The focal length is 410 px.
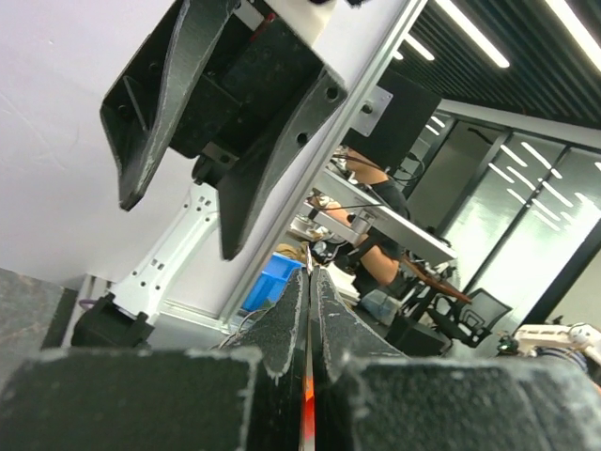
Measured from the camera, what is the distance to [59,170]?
27.94 inches

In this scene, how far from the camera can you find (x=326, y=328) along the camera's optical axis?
90 millimetres

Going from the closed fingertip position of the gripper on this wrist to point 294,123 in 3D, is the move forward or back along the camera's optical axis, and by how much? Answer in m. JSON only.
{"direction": "forward", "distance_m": 0.084}

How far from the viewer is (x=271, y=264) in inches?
45.29

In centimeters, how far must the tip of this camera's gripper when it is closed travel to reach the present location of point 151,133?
10.0

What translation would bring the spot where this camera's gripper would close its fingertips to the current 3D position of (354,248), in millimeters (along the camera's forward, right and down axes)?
(1433, 208, 71)

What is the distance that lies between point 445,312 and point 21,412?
434.0 centimetres

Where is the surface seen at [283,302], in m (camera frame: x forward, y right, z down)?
(0.108, -0.005, 0.020)

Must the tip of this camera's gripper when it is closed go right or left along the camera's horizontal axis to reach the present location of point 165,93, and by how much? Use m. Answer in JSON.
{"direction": "left", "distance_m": 0.065}

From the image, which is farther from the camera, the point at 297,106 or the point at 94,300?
the point at 94,300

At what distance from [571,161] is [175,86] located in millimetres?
4858

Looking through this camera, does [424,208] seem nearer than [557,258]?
No

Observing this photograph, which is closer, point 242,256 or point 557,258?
point 242,256

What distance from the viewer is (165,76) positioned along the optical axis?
0.188 meters

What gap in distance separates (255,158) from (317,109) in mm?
46

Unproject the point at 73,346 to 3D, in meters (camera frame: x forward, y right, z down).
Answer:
(0.483, -0.266, 0.142)

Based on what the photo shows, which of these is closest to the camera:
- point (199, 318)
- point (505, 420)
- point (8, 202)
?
point (505, 420)

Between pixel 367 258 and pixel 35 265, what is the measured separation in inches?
45.07

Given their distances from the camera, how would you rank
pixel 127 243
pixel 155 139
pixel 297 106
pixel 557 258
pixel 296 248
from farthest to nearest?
pixel 557 258
pixel 296 248
pixel 127 243
pixel 297 106
pixel 155 139

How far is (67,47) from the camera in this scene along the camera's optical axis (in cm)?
64.6

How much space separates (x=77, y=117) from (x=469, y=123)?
5.303 meters

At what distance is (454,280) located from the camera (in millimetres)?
4399

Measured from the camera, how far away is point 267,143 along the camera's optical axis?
239mm

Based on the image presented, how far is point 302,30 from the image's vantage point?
229mm

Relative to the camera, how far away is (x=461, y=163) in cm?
507.1

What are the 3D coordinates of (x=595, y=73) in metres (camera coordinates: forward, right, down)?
(3.059, 2.311, -1.188)

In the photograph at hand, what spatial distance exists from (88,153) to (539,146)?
15.855 feet
